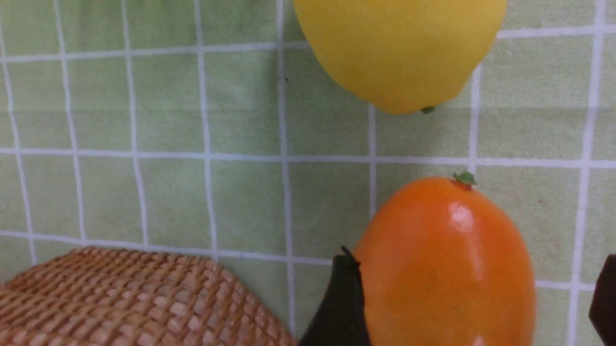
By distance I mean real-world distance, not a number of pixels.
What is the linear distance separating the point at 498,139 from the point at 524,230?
36 mm

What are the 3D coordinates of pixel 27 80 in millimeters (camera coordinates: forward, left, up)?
(239, 156, 54)

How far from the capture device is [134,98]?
21.9cm

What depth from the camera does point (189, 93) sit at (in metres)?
0.208

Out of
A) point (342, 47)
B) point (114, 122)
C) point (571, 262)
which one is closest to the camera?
point (342, 47)

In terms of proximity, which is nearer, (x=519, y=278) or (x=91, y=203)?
(x=519, y=278)

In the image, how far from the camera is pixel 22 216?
0.257 metres

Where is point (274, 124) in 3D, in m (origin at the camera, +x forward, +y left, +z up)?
(0.196, 0.017, 0.024)

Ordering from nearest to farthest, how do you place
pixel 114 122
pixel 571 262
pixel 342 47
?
pixel 342 47
pixel 571 262
pixel 114 122

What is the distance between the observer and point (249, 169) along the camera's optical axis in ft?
0.667

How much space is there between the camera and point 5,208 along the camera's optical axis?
0.261 meters

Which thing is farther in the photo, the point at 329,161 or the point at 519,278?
the point at 329,161

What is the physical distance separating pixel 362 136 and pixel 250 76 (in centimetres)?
5.8

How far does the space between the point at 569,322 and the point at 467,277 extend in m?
0.027

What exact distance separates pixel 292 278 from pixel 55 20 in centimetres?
17.8

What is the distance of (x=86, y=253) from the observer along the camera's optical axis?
22.9cm

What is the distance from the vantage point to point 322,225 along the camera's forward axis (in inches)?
7.67

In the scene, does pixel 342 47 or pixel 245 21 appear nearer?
pixel 342 47

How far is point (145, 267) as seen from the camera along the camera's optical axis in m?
0.202

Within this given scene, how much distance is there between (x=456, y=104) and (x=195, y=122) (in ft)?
0.391

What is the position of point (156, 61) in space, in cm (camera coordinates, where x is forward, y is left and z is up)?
(21.1, 7.5, 5.6)

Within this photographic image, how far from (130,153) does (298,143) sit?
0.093 metres

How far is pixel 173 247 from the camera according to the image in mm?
224
